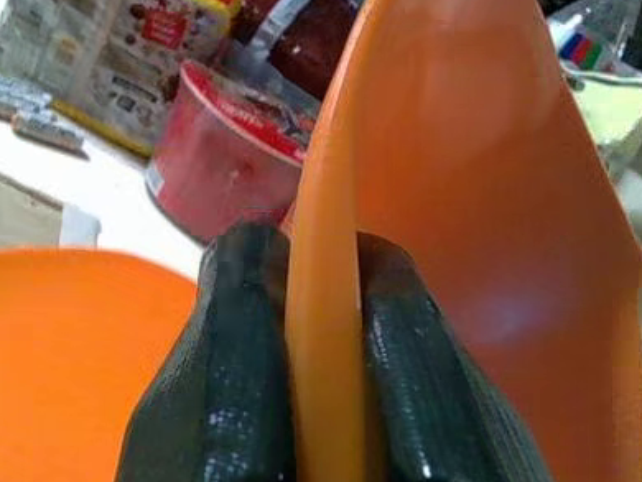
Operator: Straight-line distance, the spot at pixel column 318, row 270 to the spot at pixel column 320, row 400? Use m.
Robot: The segment joining the spot at pixel column 318, row 270 and the spot at pixel column 320, row 400 has a length of 0.013 metres.
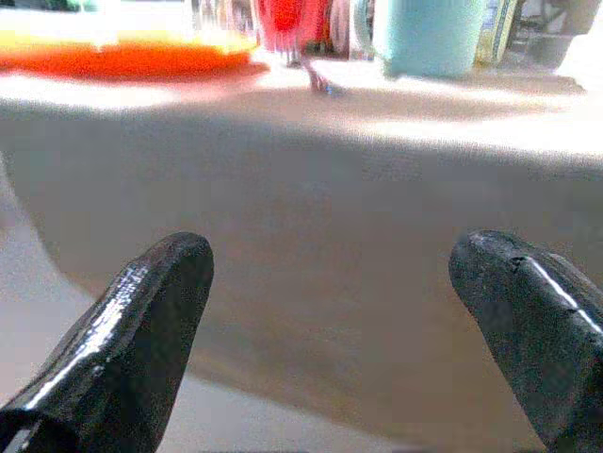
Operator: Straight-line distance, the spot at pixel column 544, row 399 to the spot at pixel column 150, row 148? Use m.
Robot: The segment joining the spot at pixel column 544, row 399 and the spot at pixel column 150, row 148 has a length of 0.162 metres.
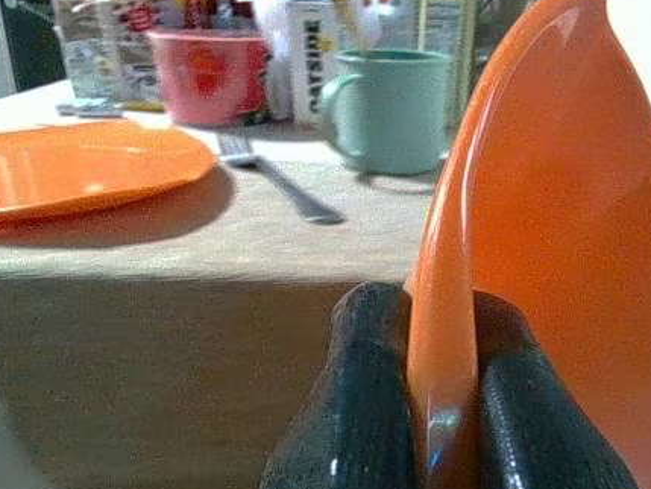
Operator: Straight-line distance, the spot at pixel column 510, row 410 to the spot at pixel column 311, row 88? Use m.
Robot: The segment joining the spot at pixel column 510, row 410 and the spot at pixel column 311, row 88 has a length of 0.519 metres.
